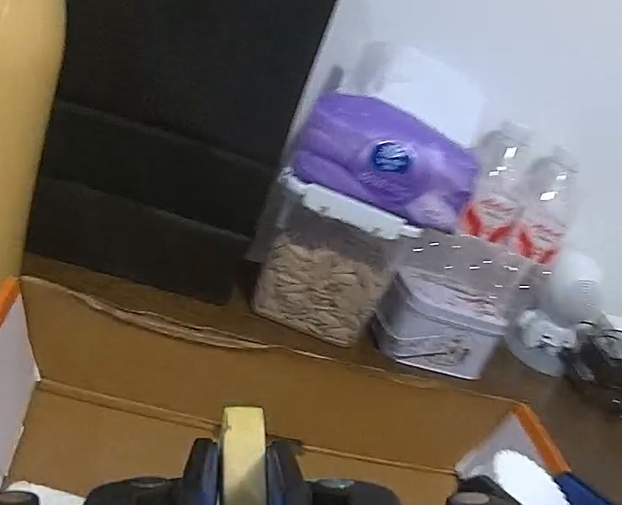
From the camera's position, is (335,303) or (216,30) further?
(335,303)

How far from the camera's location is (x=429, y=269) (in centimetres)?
59.6

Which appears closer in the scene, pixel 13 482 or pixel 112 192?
pixel 13 482

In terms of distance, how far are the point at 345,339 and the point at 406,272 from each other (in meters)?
0.095

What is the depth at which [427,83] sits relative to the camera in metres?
0.514

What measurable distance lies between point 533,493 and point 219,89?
1.206ft

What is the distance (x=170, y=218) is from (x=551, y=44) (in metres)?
0.418

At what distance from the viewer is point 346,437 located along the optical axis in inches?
15.14

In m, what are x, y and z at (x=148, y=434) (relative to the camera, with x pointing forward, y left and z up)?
(0.338, 0.093, -0.105)

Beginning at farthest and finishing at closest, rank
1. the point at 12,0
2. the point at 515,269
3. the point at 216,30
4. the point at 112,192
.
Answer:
the point at 515,269
the point at 112,192
the point at 216,30
the point at 12,0

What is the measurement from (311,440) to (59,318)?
174 mm

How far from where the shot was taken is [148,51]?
0.439m

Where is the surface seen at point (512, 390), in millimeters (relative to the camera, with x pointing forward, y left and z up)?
(581, -202, -133)

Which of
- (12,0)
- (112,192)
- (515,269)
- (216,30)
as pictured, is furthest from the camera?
(515,269)

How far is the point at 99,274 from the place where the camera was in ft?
1.613

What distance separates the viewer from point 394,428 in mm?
387

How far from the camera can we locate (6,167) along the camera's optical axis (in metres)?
0.344

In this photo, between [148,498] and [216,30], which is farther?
[216,30]

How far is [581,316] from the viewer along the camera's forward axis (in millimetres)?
645

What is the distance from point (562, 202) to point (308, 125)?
30.9 cm

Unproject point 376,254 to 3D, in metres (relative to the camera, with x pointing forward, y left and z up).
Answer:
(0.494, -0.053, -0.001)

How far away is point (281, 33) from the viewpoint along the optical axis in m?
0.438

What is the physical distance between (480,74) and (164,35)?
0.315 meters
